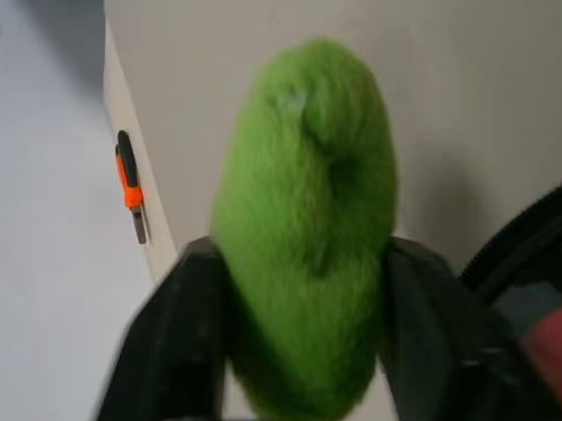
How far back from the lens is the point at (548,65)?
10.1 centimeters

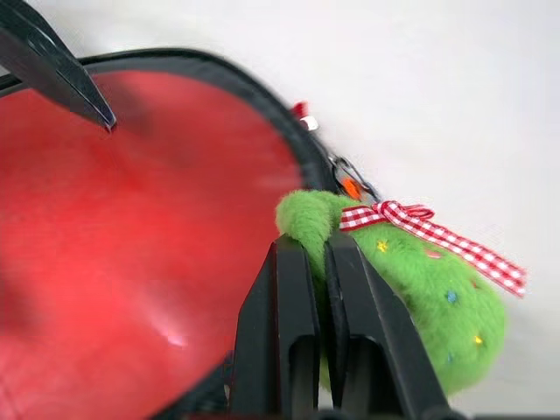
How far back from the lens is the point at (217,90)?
17.9 centimeters

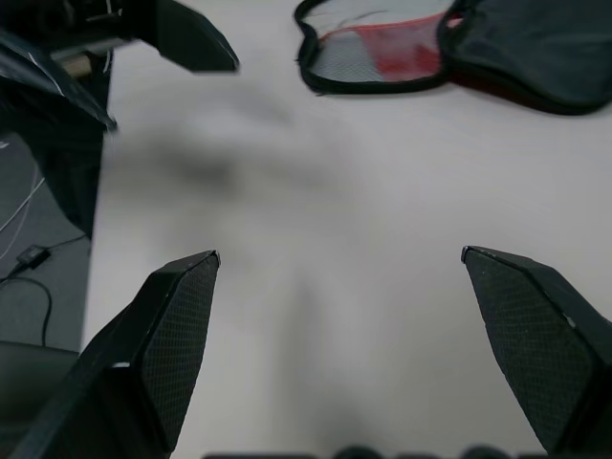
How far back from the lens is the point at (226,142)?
24.8 centimeters

